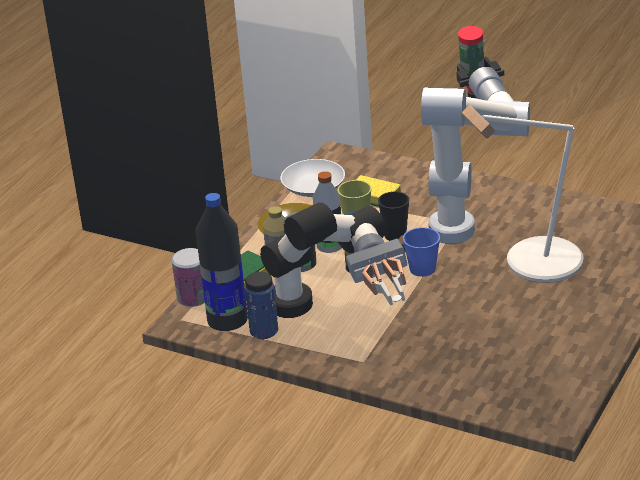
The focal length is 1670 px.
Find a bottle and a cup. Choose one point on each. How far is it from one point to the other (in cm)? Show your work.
Bottle: at (221, 267), depth ≈ 345.8 cm
Cup: at (394, 213), depth ≈ 373.6 cm
Difference across the image ≈ 38.9 cm
Depth difference = 373.6 - 345.8 = 27.8 cm
Distance = √(difference across the image² + depth difference²) = √(38.9² + 27.8²) = 47.8 cm
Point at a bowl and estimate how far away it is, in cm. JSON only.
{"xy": [307, 175], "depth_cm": 404.0}
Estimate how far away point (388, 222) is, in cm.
375.7
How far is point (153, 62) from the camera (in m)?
4.792
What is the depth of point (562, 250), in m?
3.686
